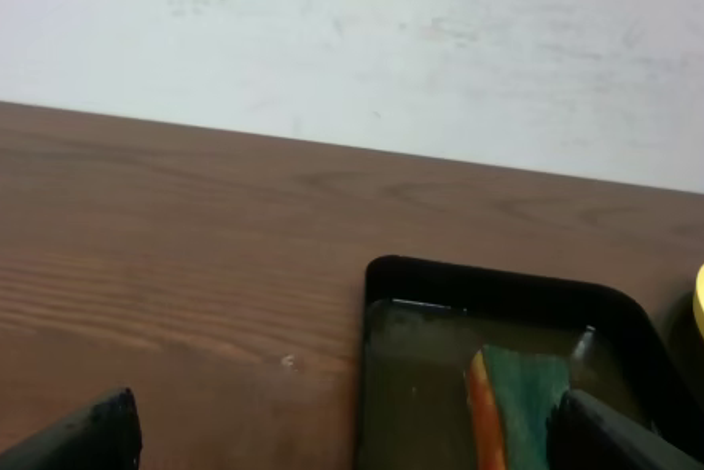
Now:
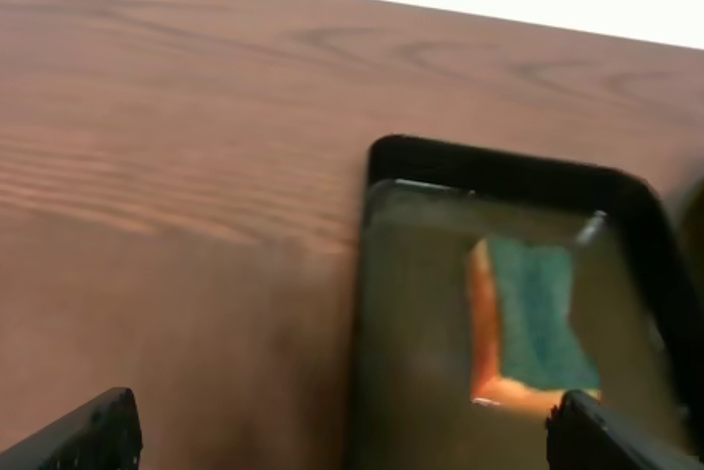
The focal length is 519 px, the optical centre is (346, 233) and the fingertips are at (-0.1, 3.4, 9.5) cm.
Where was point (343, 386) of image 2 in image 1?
out of view
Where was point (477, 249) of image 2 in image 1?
[474, 361]
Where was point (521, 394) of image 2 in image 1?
out of view
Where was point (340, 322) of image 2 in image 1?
[341, 437]
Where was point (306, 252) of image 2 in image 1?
[307, 368]
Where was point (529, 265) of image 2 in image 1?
[526, 373]
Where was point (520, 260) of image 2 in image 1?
[517, 368]
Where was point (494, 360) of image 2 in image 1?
[500, 468]
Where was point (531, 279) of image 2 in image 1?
[529, 386]
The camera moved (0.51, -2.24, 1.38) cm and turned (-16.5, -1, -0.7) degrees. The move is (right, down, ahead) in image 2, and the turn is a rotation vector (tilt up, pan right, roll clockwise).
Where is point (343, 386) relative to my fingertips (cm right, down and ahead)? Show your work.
Same point in image 1: out of view, so can't triangulate
Depth by eye ≈ 25.5 cm
Right of the camera = (x - centre x) × depth / focal length = (343 - 346) × 25.5 / 519 = -0.1 cm
Down from the camera = (y - centre y) × depth / focal length = (386 - 233) × 25.5 / 519 = 7.5 cm
Offset = (right, down, depth) - fingertips = (-0.1, 7.5, 25.5) - (-0.1, 3.4, 9.5) = (0.0, 4.1, 16.0) cm
Would the fingertips close on that exact spot? no
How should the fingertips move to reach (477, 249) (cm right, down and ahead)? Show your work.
Same point in image 1: (474, 361)
Lens distortion: small
Corrected for the turn = (474, 361) rotated by (16.5, 1, 0.7) degrees = (479, 211)
Parallax in y = 211 - 249 = -38 px
Pixels from centre = 211 - 233 = -22 px
Depth = (focal length × move down - pixels from centre × move ahead) / parallax = (519 × (-2.24) - (-22) × 1.38) / (-38) = (-1162.56 - (-30.36)) / (-38) = -1132.2 / (-38) = 29.8 cm
Right of the camera = (x - centre x) × depth / focal length = (477 - 346) × 29.8 / 519 = 7.5 cm
Down from the camera = (y - centre y) × depth / focal length = (249 - 233) × 29.8 / 519 = 0.9 cm
Offset = (right, down, depth) - fingertips = (7.5, 0.9, 29.8) - (-0.1, 3.4, 9.5) = (7.6, -2.5, 20.3) cm
Would the fingertips close on that exact spot? no
